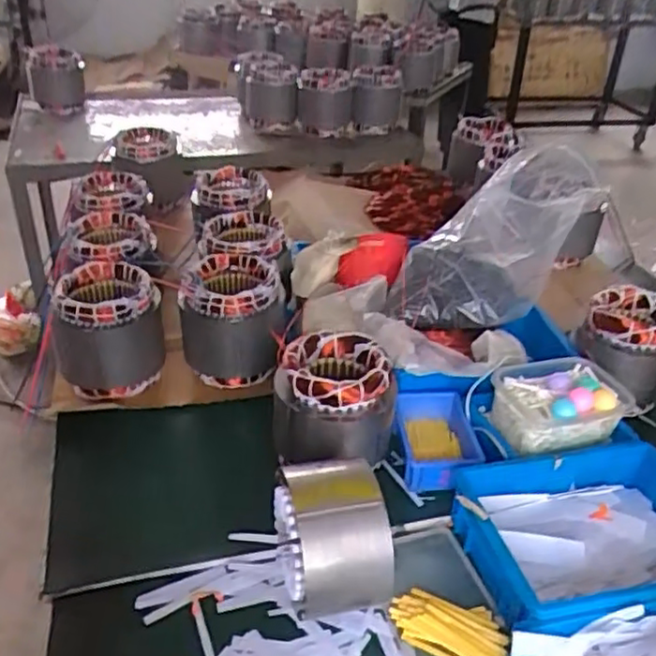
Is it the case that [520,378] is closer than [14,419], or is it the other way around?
[520,378]

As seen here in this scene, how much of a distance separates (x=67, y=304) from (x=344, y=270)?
44.2 centimetres

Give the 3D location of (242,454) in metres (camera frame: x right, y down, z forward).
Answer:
(-0.112, 0.165, 0.870)

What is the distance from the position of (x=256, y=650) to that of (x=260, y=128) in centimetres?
163.0

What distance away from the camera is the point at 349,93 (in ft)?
6.729

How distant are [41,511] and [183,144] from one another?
3.448ft

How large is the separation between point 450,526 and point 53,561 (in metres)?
0.470

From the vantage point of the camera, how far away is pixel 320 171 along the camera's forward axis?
1.975 meters

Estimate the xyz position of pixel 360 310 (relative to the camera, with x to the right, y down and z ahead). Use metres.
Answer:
(0.050, -0.027, 1.021)

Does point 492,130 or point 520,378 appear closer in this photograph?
point 520,378

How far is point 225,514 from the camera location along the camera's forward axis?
31.57 inches

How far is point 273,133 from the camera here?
6.656ft

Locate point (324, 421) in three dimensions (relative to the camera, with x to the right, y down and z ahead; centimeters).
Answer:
(-0.4, 11.3, 80.4)

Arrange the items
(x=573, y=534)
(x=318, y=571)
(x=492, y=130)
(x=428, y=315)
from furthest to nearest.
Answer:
(x=492, y=130), (x=428, y=315), (x=573, y=534), (x=318, y=571)

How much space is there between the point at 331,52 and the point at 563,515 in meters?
2.237

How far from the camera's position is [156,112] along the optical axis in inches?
83.65

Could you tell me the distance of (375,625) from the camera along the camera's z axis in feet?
2.319

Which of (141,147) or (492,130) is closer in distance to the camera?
(141,147)

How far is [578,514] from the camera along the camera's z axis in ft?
2.625

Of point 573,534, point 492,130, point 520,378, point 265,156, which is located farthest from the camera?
point 265,156

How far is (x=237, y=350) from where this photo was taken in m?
0.951

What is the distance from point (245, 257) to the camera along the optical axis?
3.512 ft

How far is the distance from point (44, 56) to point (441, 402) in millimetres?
1794
